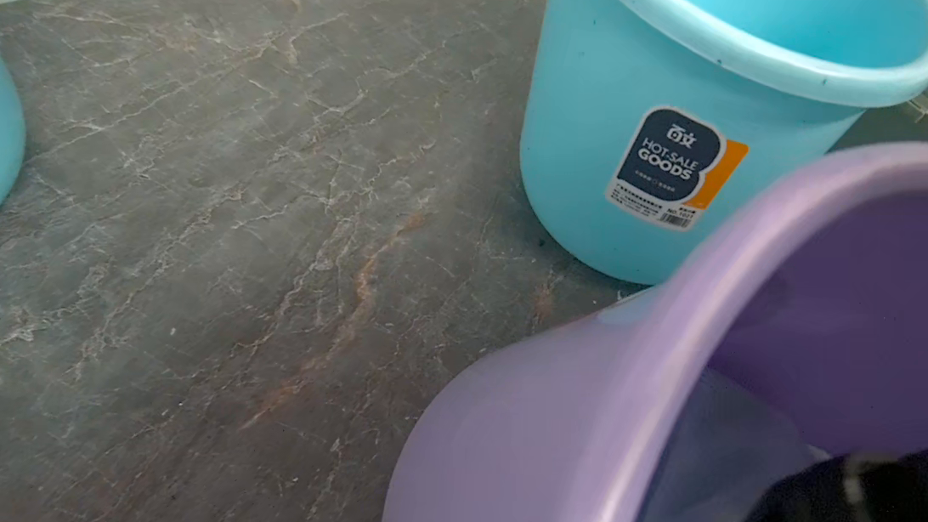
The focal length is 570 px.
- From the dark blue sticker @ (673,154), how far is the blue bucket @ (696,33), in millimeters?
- I'd say 67 millimeters.
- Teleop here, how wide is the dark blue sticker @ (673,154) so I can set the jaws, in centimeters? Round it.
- About 4 centimeters, judging by the image.
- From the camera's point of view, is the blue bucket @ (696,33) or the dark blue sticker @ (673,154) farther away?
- I think the dark blue sticker.
